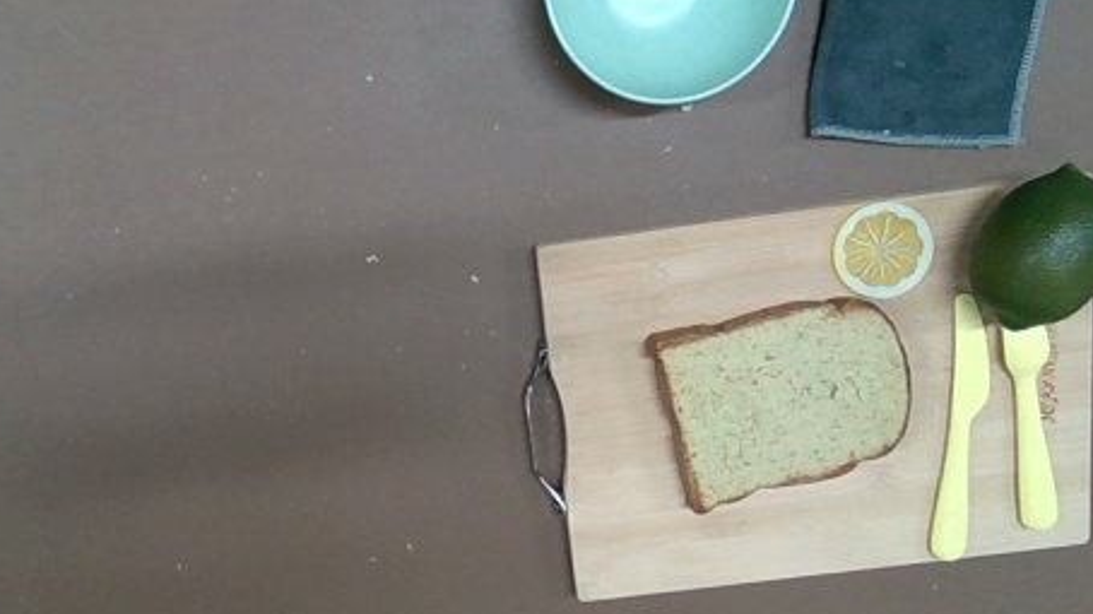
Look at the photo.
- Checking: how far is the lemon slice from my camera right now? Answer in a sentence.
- The depth is 0.556 m.
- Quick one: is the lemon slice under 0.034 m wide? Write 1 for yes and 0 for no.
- 0
